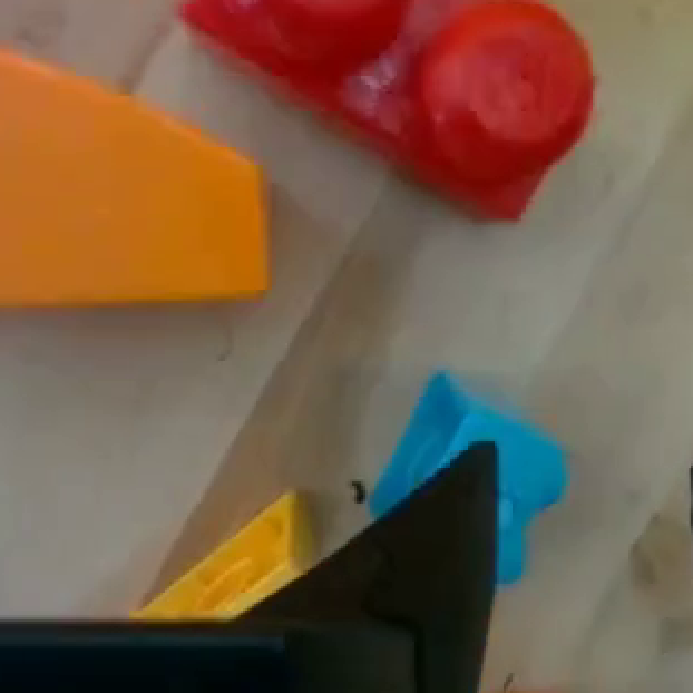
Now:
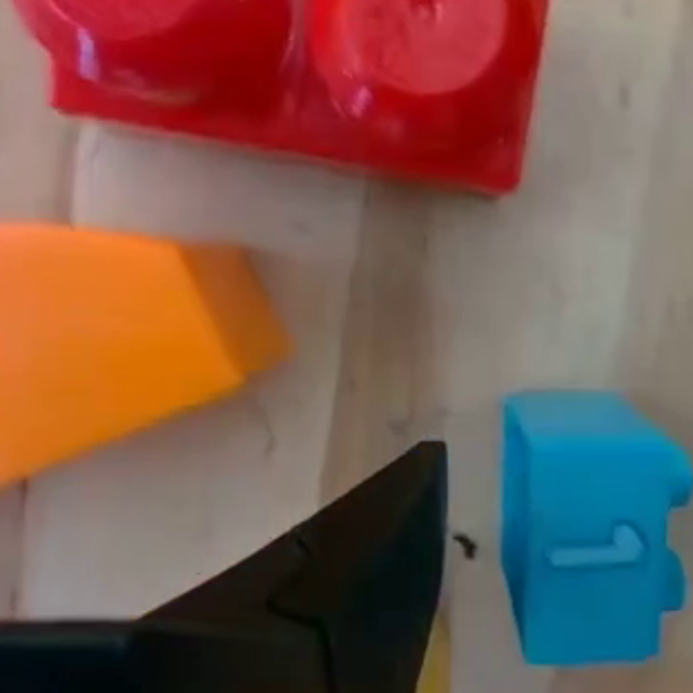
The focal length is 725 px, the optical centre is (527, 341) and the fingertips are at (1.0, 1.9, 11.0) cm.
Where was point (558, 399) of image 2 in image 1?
[482, 393]
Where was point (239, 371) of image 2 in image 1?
[266, 283]
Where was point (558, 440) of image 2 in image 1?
[483, 425]
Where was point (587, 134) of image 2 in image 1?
[570, 200]
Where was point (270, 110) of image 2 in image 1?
[359, 93]
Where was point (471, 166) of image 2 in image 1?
[488, 195]
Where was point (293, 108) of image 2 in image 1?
[376, 98]
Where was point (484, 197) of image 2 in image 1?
[475, 219]
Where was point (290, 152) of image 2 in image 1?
[361, 130]
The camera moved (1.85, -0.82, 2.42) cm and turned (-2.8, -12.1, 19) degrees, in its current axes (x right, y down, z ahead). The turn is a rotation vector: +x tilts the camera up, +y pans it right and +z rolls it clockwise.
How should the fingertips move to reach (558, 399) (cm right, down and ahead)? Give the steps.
In image 1: (482, 393)
Lens distortion: small
With the camera's turn undone = (482, 393) rotated by (2.8, 12.1, -19) degrees = (647, 345)
Shift in x = 647 − 558 = 89 px
Pixels from centre = 647 − 527 = 120 px
Depth = (focal length × move right − pixels from centre × move ahead) ÷ shift = (725 × 1.85 − 120 × 2.42) ÷ 89 = (1341.25 − 290.4) ÷ 89 = 1050.85 ÷ 89 = 11.8 cm
Right of the camera = (x − centre x) × depth ÷ focal length = (558 − 527) × 11.8 ÷ 725 = 0.5 cm
Down from the camera = (y − centre y) × depth ÷ focal length = (399 − 341) × 11.8 ÷ 725 = 0.9 cm
Offset = (right, down, depth) − fingertips = (0.5, 0.9, 11.8) − (1.0, 1.9, 11.0) = (-0.5, -1.0, 0.8) cm
Between the fingers? maybe
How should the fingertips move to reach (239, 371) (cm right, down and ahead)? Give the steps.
In image 1: (266, 283)
Lens distortion: small
With the camera's turn undone = (266, 283) rotated by (2.8, 12.1, -19) degrees = (416, 311)
Shift in x = 416 − 239 = 177 px
Pixels from centre = 416 − 527 = -111 px
Depth = (focal length × move right − pixels from centre × move ahead) ÷ shift = (725 × 1.85 − (-111) × 2.42) ÷ 177 = (1341.25 − (-268.62)) ÷ 177 = 1609.87 ÷ 177 = 9.1 cm
Right of the camera = (x − centre x) × depth ÷ focal length = (239 − 527) × 9.1 ÷ 725 = -3.6 cm
Down from the camera = (y − centre y) × depth ÷ focal length = (371 − 341) × 9.1 ÷ 725 = 0.4 cm
Offset = (right, down, depth) − fingertips = (-3.6, 0.4, 9.1) − (1.0, 1.9, 11.0) = (-4.6, -1.5, -1.9) cm
Between the fingers? no
